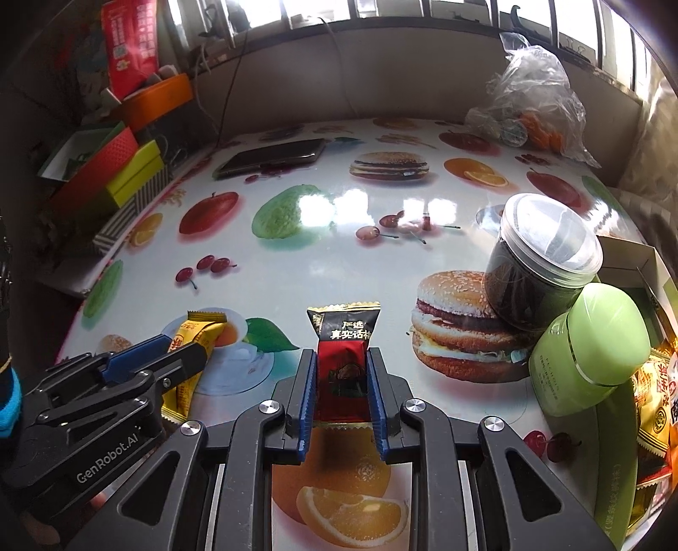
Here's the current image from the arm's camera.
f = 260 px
Prompt: closer to camera: the spot at (489, 346) or the spot at (366, 103)?
A. the spot at (366, 103)
B. the spot at (489, 346)
Response: B.

Prompt: Tell me whether the spot at (387, 174) is closer to the camera than the spot at (324, 240).
A. No
B. Yes
Response: A.

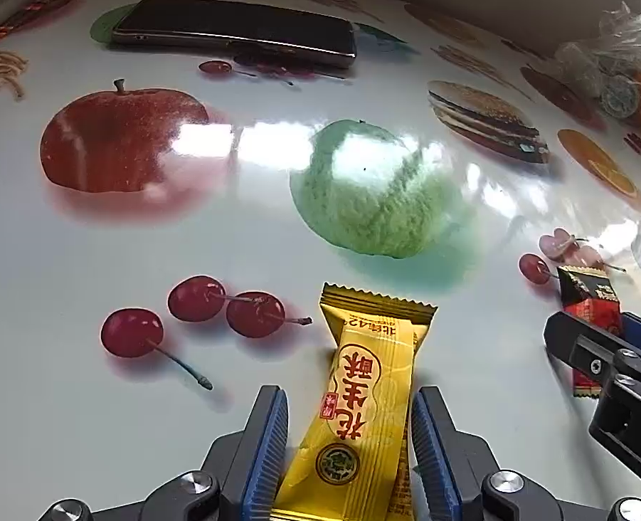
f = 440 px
Prompt: closer to camera: the spot at (343, 151) or the spot at (587, 351)?
A. the spot at (343, 151)
B. the spot at (587, 351)
Response: B.

Prompt: Tell me whether the spot at (412, 88) is closer to the camera than the spot at (427, 364).
A. Yes
B. No
Response: B.

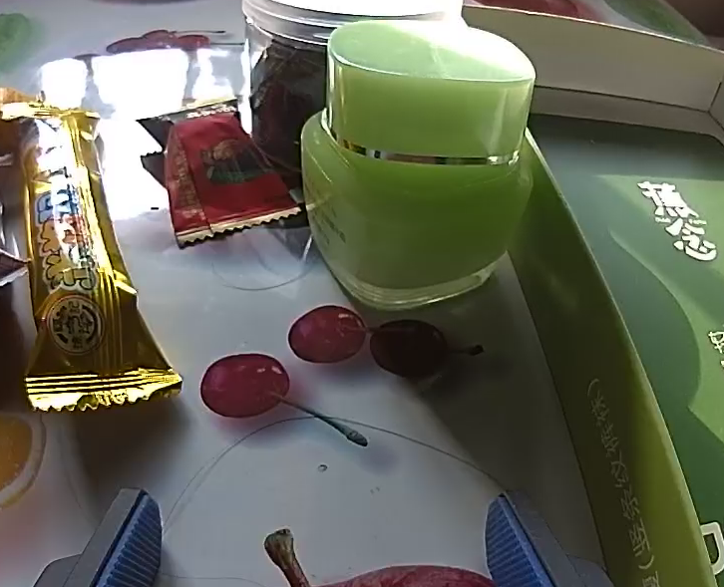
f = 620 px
Prompt: closer to camera: the spot at (506, 440) or the spot at (695, 233)?
A. the spot at (506, 440)
B. the spot at (695, 233)
Response: A.

Prompt: Tell me whether the spot at (108, 120) is closer to the camera than the spot at (208, 493).
A. Yes
B. No
Response: B.

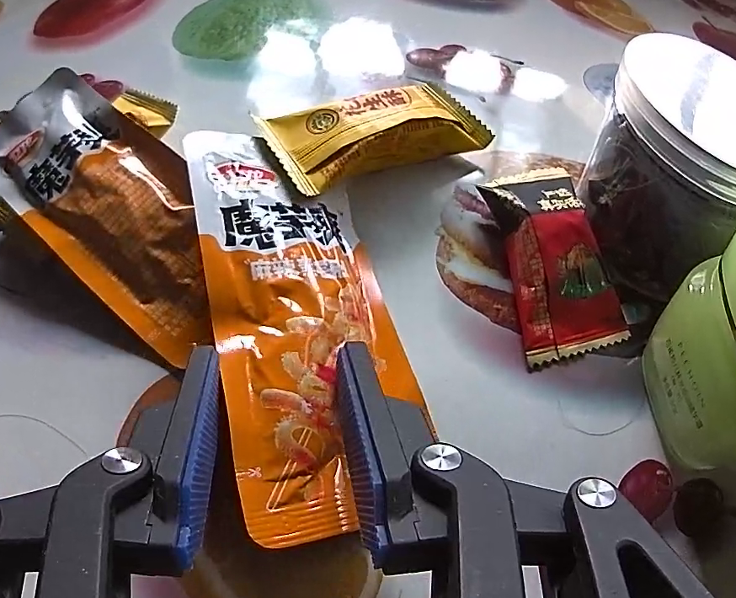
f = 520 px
Prompt: closer to camera: the spot at (79, 276) or the spot at (447, 88)?
A. the spot at (447, 88)
B. the spot at (79, 276)
Response: B.

Prompt: Tell me whether the spot at (18, 97) is closer to the camera than the spot at (248, 387).
A. Yes
B. No
Response: B.

